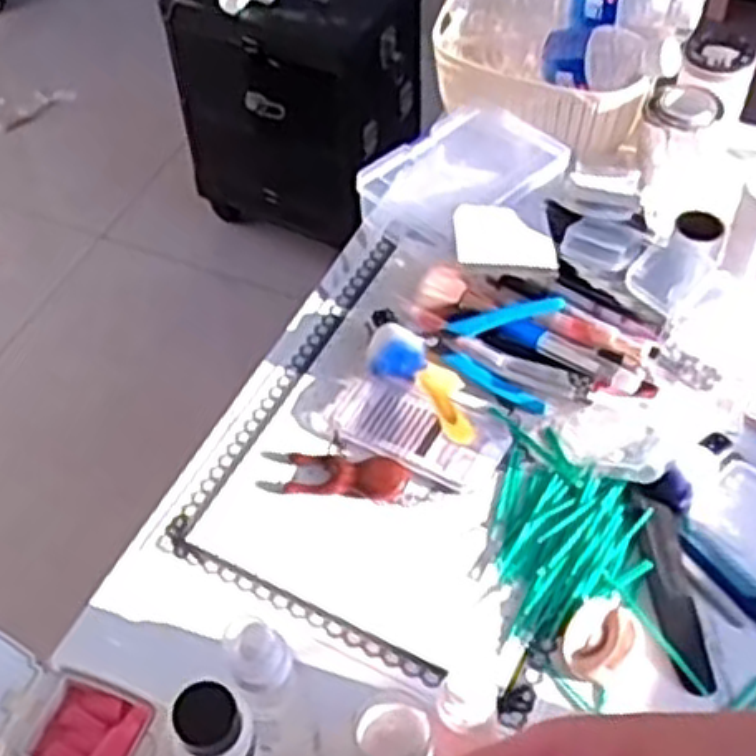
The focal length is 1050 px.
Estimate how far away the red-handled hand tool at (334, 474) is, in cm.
79.7
